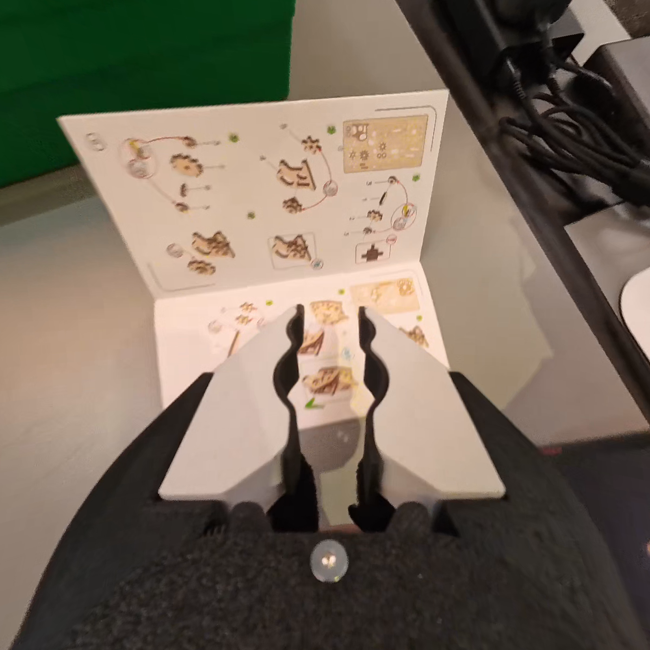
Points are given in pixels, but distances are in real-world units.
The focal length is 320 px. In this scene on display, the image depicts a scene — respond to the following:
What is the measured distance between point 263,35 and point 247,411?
0.696 feet

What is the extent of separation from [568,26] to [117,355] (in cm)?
37.6

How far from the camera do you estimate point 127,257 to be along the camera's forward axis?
0.198 meters

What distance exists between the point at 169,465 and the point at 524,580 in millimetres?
68

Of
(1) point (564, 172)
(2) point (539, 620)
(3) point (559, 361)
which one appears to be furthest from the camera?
(1) point (564, 172)

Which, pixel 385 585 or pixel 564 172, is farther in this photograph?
pixel 564 172

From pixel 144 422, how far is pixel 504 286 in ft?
0.766

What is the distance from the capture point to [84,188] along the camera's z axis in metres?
0.209

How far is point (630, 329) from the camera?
0.201 meters

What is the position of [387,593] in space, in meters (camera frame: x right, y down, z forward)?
(0.009, 0.039, 0.043)

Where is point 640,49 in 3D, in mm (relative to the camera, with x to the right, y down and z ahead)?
(236, -203, 241)

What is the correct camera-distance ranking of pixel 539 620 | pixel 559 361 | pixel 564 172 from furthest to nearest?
pixel 564 172
pixel 559 361
pixel 539 620

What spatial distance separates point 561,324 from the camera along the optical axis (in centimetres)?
20.3

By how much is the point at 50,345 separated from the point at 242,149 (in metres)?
0.151

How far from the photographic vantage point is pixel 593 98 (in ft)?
0.819

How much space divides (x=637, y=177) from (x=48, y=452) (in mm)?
381

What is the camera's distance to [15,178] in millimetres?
202

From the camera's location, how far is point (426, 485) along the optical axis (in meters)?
0.062

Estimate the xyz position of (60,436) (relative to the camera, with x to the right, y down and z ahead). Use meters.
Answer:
(-0.139, 0.060, 0.169)

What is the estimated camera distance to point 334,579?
0.151 feet

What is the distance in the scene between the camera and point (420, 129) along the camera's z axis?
0.157 meters

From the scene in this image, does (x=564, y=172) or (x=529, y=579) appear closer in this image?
(x=529, y=579)
